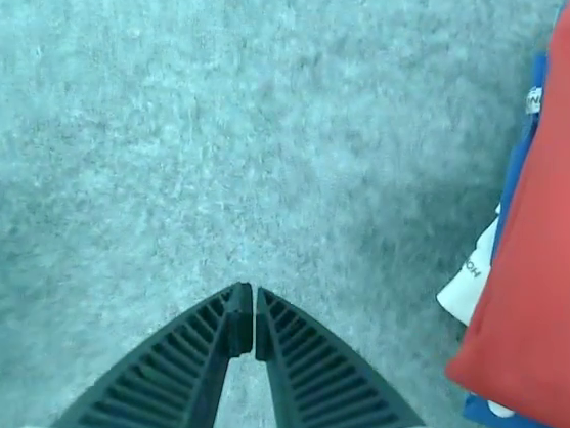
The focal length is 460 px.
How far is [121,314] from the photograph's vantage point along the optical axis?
225 mm

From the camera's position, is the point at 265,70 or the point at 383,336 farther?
the point at 265,70

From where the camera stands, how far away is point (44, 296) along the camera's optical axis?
0.760 ft

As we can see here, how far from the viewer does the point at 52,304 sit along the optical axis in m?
0.230

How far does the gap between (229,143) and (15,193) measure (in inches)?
4.60

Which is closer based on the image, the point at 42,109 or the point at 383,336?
the point at 383,336

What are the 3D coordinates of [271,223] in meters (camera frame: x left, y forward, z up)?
(0.007, 0.227, -0.005)

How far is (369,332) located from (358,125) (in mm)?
101

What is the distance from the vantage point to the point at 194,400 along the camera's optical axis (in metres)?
0.089

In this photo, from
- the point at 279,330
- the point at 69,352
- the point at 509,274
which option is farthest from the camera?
the point at 69,352

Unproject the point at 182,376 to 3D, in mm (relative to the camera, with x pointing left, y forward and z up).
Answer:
(21, 94, -33)

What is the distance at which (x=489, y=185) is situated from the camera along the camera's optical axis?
219 millimetres

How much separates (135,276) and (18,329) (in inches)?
2.51

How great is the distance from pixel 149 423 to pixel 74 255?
17.4 cm

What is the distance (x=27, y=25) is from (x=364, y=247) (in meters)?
0.229

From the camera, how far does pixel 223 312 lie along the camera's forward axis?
0.400ft

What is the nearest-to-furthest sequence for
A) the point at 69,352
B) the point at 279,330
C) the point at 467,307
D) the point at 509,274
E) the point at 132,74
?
the point at 279,330 < the point at 509,274 < the point at 467,307 < the point at 69,352 < the point at 132,74

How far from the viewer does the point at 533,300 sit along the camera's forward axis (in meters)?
0.155

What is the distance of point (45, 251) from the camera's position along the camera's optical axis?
9.31 inches

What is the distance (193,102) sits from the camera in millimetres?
245

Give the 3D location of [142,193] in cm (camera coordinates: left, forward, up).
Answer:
(7.3, 23.8, 1.1)

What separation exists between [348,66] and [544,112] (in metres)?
0.102
